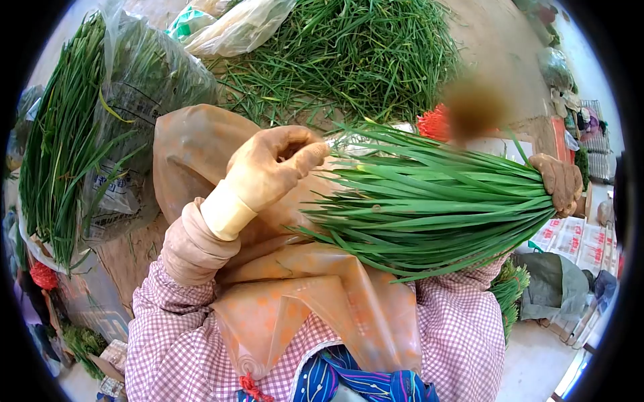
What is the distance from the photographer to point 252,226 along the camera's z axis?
287mm

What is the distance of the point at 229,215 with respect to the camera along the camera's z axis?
17.0cm

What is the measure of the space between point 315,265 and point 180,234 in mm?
150

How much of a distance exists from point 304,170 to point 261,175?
0.143 ft

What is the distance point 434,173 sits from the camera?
0.575 ft

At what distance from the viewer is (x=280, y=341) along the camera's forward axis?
14.4 centimetres

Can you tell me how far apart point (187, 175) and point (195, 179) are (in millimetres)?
13

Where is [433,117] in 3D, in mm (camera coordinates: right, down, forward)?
(371, -272, 531)

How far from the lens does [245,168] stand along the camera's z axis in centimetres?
17.9

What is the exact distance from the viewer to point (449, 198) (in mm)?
160

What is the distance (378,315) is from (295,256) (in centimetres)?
11.1

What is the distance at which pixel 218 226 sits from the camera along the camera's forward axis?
0.168 m

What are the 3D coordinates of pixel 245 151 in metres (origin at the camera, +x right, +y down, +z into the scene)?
(-0.068, -0.051, 0.186)

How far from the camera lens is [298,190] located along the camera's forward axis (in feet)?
1.183

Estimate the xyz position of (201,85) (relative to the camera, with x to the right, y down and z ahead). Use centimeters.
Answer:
(-29.8, -30.6, 41.0)

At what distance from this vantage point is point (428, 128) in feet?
1.718
